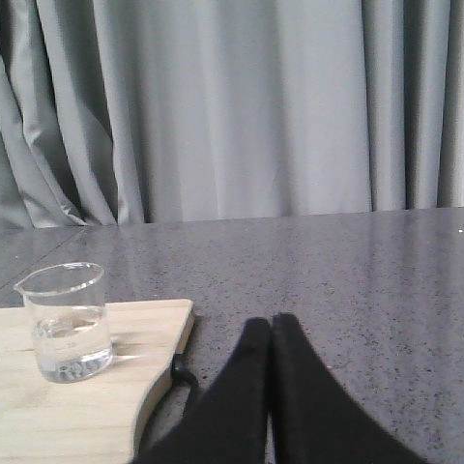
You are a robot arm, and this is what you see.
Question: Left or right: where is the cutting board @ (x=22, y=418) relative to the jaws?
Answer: left

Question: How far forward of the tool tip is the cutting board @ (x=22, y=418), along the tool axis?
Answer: approximately 10.8 centimetres

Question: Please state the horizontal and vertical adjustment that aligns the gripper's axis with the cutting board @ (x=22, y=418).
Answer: left: 13.6 centimetres and down: 12.0 centimetres

